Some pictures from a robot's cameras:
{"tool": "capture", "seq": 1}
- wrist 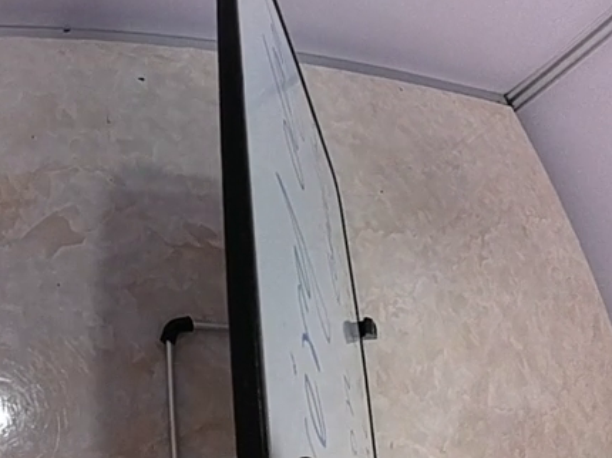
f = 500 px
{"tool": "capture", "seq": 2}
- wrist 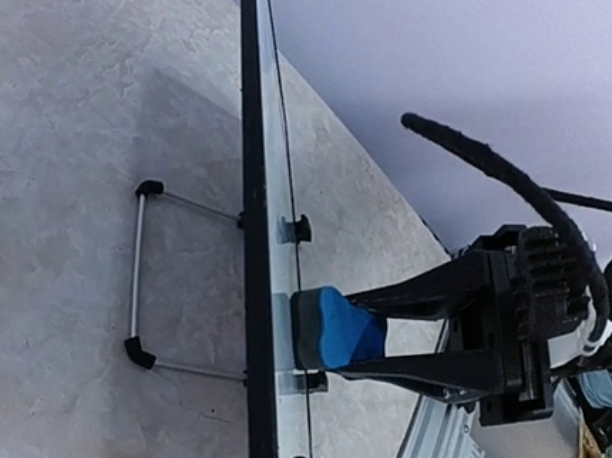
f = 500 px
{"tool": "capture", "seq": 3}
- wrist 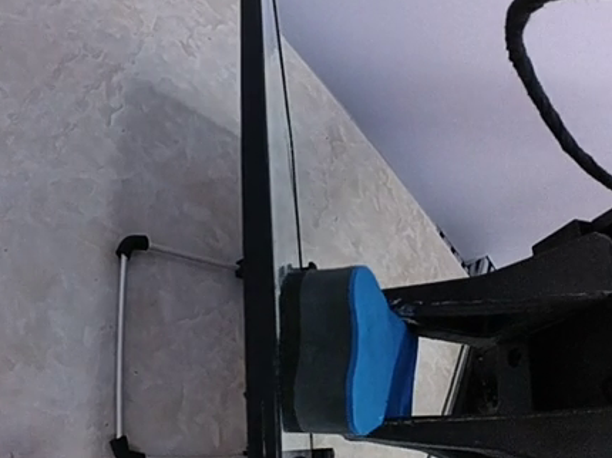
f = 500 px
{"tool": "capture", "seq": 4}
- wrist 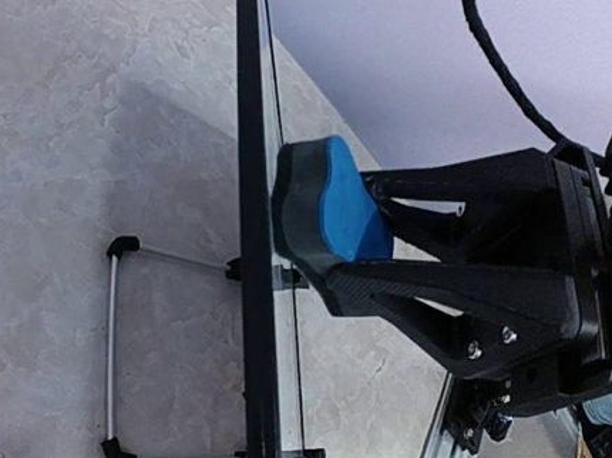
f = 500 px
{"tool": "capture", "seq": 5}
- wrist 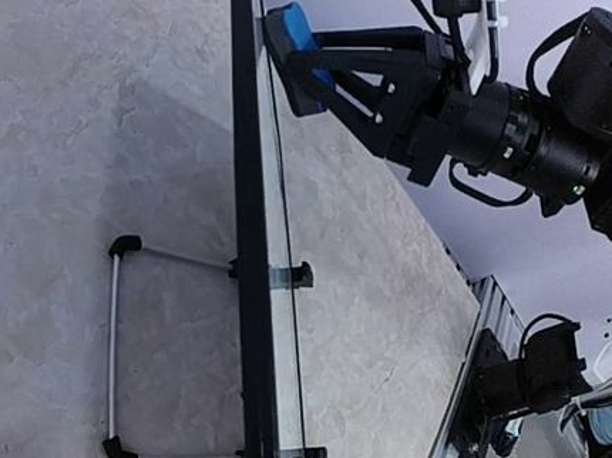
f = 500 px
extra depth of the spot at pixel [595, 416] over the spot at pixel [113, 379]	19.7 inches
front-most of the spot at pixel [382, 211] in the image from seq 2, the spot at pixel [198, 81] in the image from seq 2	the spot at pixel [198, 81] in the image from seq 2
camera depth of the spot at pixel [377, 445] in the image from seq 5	16.9 inches
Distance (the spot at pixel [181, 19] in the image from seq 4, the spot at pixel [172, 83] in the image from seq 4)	4.1 inches
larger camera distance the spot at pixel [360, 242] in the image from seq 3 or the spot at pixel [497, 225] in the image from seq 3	the spot at pixel [497, 225] in the image from seq 3
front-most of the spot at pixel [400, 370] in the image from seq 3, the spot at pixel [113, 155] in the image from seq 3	the spot at pixel [400, 370] in the image from seq 3
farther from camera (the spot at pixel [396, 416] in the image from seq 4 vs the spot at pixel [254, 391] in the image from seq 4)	the spot at pixel [396, 416] in the image from seq 4
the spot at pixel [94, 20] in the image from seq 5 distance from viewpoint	15.8 inches
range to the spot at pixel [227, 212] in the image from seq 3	16.5 inches
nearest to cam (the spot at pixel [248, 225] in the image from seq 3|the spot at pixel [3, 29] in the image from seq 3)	the spot at pixel [248, 225] in the image from seq 3
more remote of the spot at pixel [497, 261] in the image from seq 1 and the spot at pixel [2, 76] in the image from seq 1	the spot at pixel [497, 261] in the image from seq 1
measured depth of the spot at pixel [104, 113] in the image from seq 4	14.7 inches
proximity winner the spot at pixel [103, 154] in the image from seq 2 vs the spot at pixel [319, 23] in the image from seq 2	the spot at pixel [103, 154] in the image from seq 2
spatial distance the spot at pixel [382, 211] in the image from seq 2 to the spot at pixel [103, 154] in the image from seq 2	15.0 inches
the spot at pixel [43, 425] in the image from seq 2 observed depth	9.9 inches
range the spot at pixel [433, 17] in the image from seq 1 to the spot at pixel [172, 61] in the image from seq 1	13.6 inches
